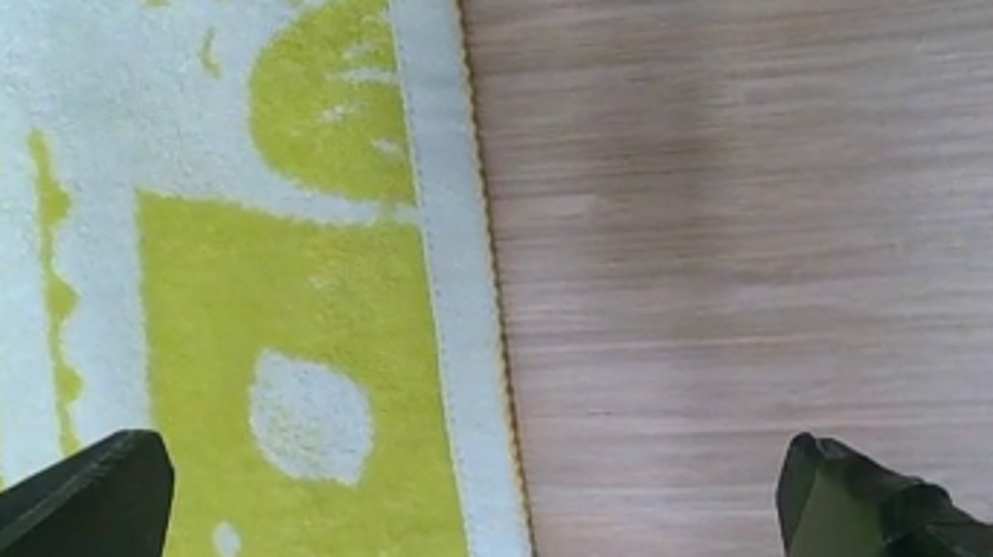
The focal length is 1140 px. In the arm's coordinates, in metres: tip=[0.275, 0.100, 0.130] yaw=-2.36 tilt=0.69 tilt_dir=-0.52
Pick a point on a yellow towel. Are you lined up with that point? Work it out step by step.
Yellow towel: pixel (15, 114)
Going straight down, the gripper lands at: (584, 297)
Offset right in the image ≈ -0.140 m
Offset up in the image ≈ 0.039 m
Image right, in the arm's axes = (cos(yaw), sin(yaw)) = (cos(-2.36), sin(-2.36)) = (-0.710, -0.704)
Image up, in the arm's axes = (-sin(yaw), cos(yaw)) = (0.704, -0.710)
Move = offset right · image right + offset up · image up = -0.140 · (-0.710, -0.704) + 0.039 · (0.704, -0.710) = (0.127, 0.071) m
New position = tip + move = (0.275, 0.100) + (0.127, 0.071) = (0.402, 0.171) m
Distance to move = √(0.127² + 0.071²) = 0.145 m
Lined up (within 0.02 m)? 0.145 ≥ 0.02, so no
